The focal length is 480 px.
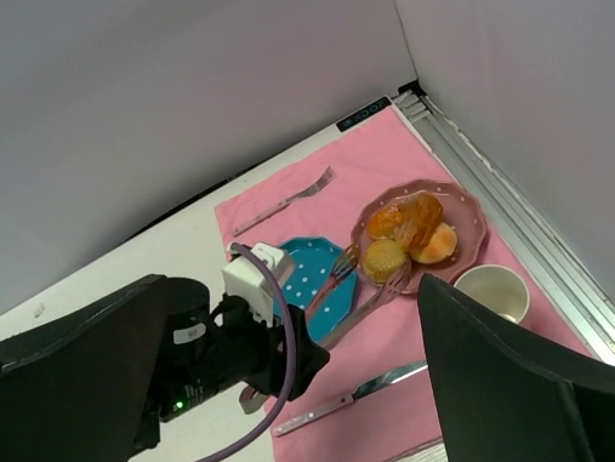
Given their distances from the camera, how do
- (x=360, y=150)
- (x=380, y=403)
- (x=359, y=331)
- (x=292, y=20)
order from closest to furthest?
(x=380, y=403), (x=359, y=331), (x=292, y=20), (x=360, y=150)

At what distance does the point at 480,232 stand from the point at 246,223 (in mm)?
411

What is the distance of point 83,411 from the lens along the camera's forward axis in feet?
0.311

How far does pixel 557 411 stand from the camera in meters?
0.068

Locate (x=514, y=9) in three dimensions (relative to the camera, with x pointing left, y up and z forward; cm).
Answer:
(-20.8, 22.2, 47.1)

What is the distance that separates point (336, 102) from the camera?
0.906 meters

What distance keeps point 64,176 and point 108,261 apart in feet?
0.658

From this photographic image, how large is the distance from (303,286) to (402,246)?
0.576 ft

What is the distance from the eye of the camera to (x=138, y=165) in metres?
0.895

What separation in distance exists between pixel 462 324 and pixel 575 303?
22.15 inches

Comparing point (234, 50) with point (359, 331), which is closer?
point (359, 331)

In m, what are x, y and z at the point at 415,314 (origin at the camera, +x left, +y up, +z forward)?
(-0.145, -0.113, 0.638)

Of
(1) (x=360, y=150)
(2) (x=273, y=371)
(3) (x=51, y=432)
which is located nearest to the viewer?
(3) (x=51, y=432)

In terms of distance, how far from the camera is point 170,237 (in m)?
0.940

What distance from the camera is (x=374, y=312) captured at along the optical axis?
664mm

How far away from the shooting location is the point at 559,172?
1.859 feet

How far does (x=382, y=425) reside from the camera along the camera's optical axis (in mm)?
575

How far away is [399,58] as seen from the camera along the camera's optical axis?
2.841ft

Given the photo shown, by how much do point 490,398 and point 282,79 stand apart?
0.811m

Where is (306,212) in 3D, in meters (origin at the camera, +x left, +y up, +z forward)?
(0.002, 0.031, 0.821)

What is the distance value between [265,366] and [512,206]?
1.476ft

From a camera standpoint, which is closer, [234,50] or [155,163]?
[234,50]

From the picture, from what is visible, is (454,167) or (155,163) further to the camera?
(155,163)
